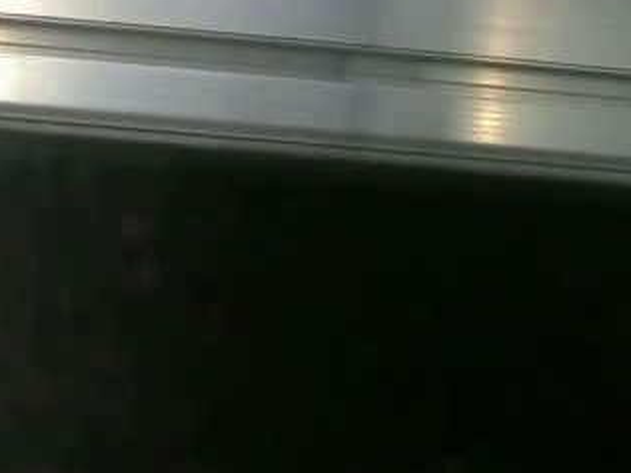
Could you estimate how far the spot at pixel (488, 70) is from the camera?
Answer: 0.203 m
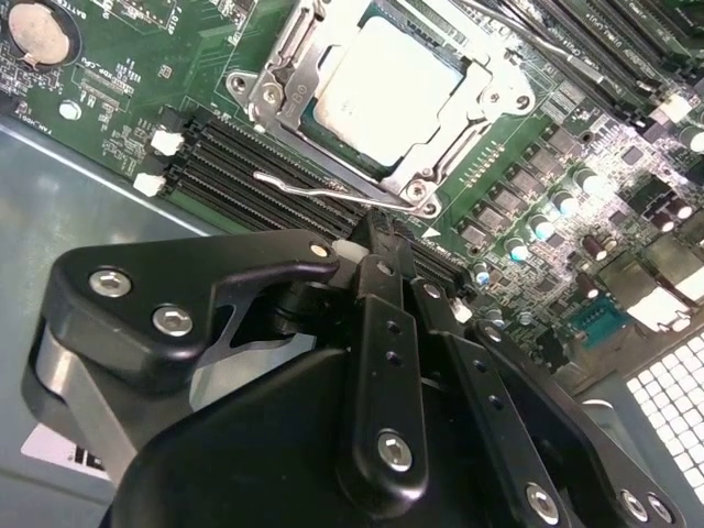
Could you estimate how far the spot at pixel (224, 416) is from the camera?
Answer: 0.063 m
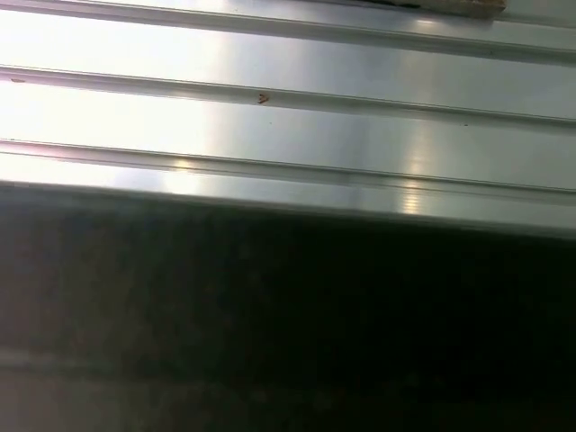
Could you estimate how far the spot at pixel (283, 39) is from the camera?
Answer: 0.197 m
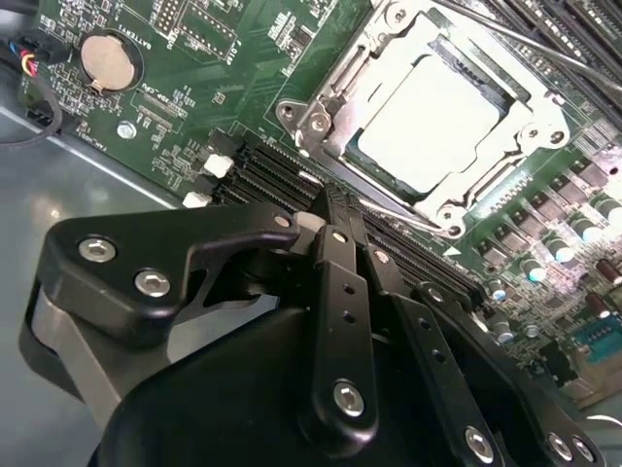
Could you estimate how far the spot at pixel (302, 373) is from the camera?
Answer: 0.069 m
